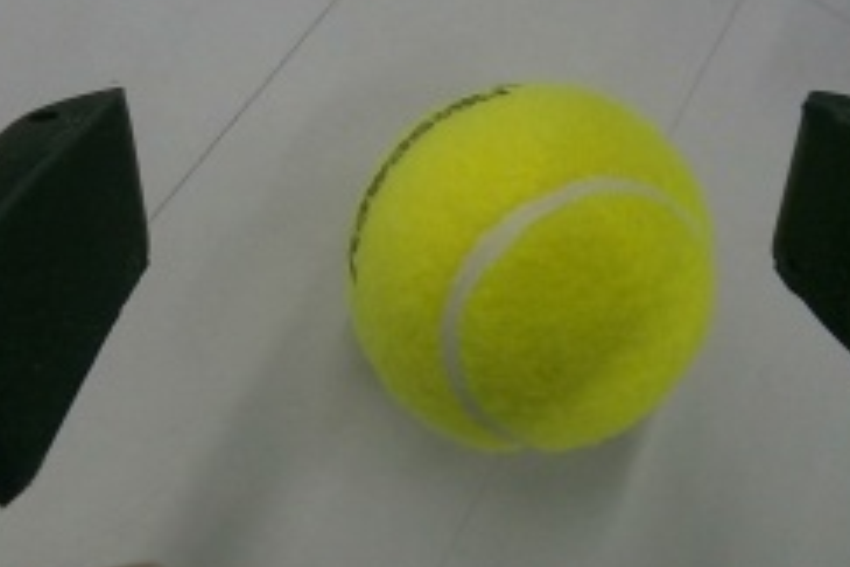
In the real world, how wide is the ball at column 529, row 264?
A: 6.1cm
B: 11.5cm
A

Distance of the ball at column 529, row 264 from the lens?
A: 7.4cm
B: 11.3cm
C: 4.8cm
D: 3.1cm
B

